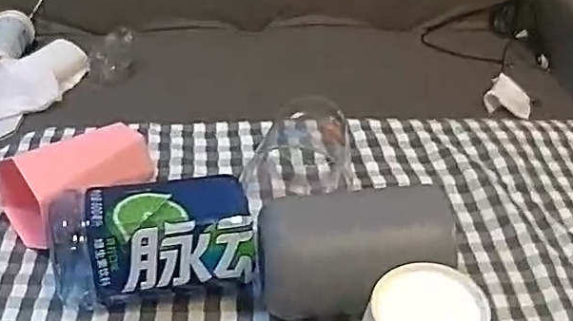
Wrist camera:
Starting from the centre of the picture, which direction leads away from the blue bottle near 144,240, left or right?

Right.

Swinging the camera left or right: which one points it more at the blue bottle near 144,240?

Left.

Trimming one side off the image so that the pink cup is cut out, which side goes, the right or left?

Left.

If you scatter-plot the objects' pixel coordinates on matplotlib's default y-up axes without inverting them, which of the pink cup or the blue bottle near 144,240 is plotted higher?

The blue bottle.

